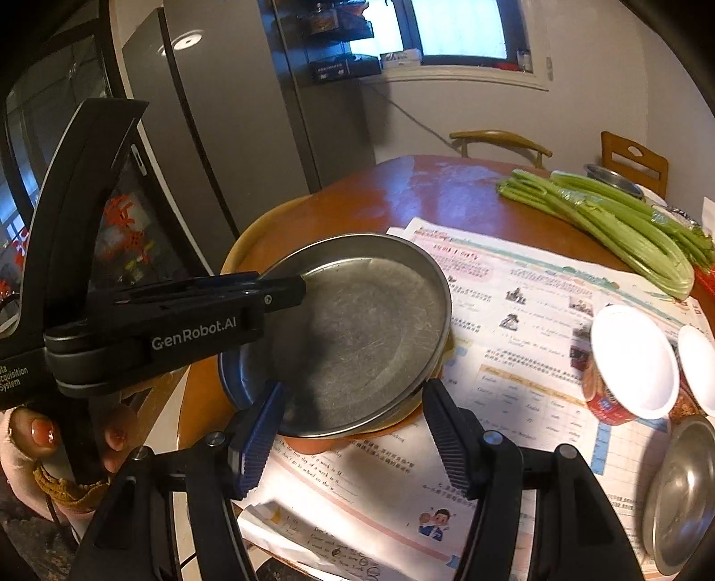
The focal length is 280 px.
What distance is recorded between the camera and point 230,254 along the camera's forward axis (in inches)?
19.64

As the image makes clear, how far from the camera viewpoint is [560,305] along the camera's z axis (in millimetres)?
235

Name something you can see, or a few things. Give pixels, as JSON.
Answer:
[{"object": "orange bowl", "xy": [312, 442]}, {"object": "small steel bowl", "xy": [683, 487]}]

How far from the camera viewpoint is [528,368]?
200 millimetres

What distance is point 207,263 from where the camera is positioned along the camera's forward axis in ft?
4.953

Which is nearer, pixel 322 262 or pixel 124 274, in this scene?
pixel 322 262

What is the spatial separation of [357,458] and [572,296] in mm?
280

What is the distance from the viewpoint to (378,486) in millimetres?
165

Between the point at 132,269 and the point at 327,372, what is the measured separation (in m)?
1.643

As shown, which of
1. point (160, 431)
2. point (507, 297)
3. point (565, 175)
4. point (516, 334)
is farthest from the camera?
point (160, 431)

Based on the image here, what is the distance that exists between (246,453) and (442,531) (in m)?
0.152

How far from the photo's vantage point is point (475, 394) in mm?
198

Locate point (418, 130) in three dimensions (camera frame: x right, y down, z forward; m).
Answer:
(0.319, -0.909, 1.127)

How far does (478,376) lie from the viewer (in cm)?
20.9

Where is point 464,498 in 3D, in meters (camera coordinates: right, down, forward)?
(0.075, 0.128, 0.145)

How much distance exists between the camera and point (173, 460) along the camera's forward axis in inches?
2.46

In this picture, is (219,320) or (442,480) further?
(442,480)

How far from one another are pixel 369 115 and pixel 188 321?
1.472 m
